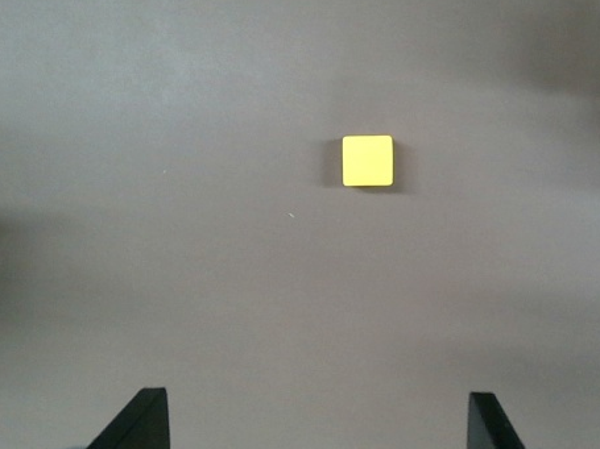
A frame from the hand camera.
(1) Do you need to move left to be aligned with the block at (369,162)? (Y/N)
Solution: N
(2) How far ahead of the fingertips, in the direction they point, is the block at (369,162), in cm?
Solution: 35.7 cm
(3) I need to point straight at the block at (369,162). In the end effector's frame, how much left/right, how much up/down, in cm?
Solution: right: 2.7 cm and up: 7.6 cm
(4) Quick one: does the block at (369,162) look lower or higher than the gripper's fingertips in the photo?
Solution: higher
